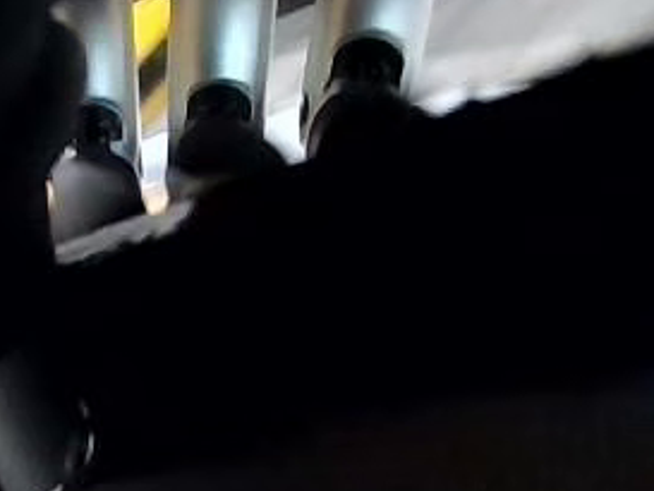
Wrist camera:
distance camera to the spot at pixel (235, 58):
0.132 metres.
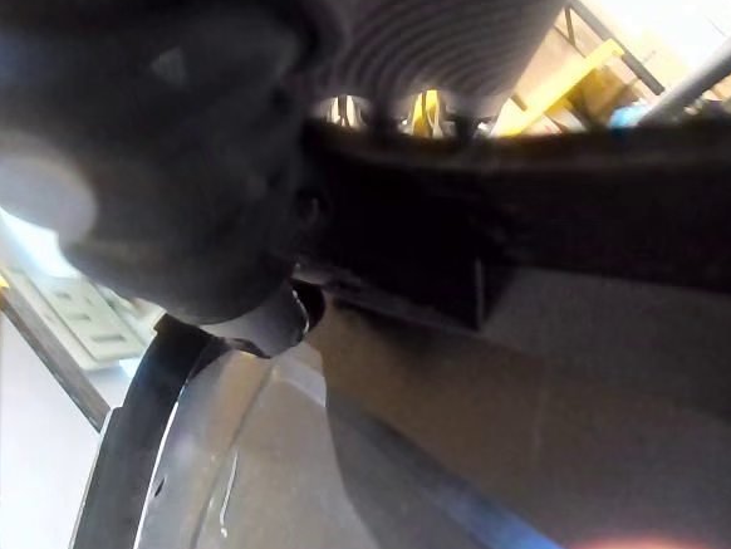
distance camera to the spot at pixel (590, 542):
0.086 metres.
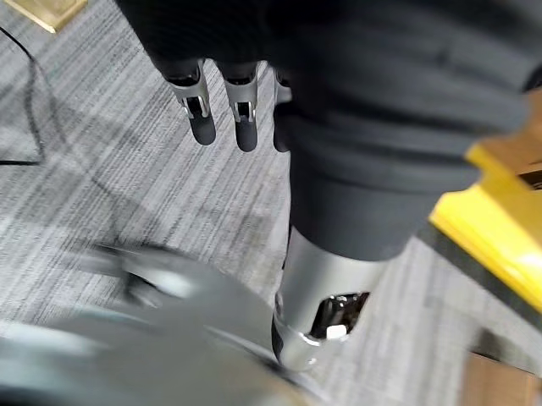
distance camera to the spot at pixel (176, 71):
0.115 metres.
